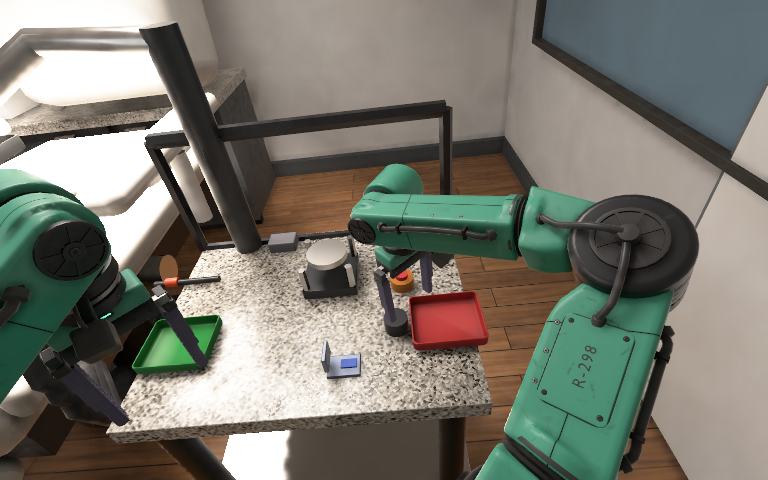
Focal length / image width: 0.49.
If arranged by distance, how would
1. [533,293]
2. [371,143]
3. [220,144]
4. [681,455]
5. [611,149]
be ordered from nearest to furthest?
[220,144] < [681,455] < [611,149] < [533,293] < [371,143]

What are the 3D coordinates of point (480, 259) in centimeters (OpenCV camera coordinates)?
(56.2, 11.4, 224.7)

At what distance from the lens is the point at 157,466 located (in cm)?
151.6

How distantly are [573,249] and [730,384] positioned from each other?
1.16 metres

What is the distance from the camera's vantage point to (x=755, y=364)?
0.98m

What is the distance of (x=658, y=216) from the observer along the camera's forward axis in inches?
11.75

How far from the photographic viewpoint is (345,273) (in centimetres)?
87.6

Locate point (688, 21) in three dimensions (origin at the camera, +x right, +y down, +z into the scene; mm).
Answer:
(886, -636, 1122)

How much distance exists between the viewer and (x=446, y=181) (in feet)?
3.05

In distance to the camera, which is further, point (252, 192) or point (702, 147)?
point (252, 192)

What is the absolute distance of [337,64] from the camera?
2.82m

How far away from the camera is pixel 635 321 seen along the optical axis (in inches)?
11.23

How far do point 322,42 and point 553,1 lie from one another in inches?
59.63

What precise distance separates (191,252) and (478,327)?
237.4cm

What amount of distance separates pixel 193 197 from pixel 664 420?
1958mm

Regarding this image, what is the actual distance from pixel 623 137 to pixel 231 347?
1623 millimetres

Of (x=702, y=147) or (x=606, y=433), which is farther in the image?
(x=702, y=147)

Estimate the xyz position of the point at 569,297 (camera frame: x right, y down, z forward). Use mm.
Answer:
(152, 47, 316)

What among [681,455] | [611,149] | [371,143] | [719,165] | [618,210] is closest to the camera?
[618,210]

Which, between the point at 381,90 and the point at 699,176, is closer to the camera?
the point at 699,176

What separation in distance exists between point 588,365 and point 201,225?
2867 millimetres

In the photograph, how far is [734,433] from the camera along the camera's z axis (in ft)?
3.50

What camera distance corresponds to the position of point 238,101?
2.56 meters
